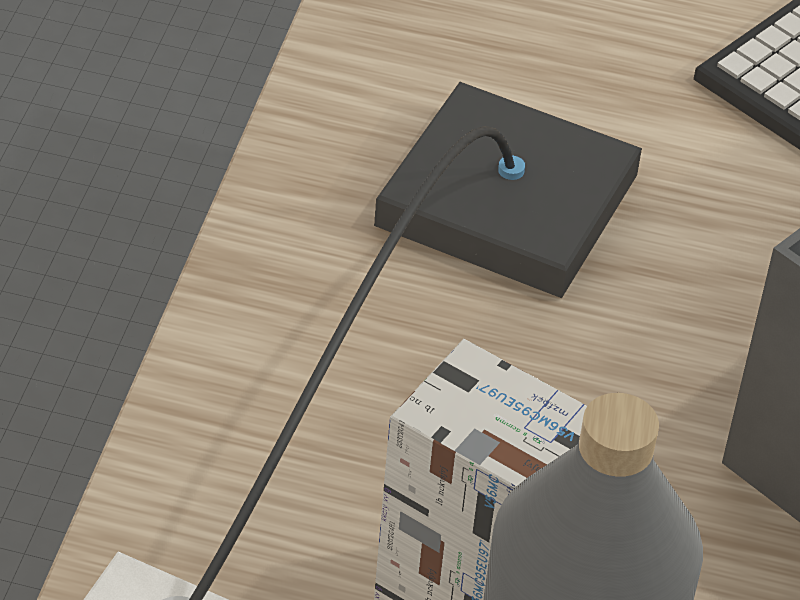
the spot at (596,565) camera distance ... 1.02 meters
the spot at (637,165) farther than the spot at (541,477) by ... 0.49 meters
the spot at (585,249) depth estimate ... 1.48 meters
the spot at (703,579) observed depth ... 1.34 meters
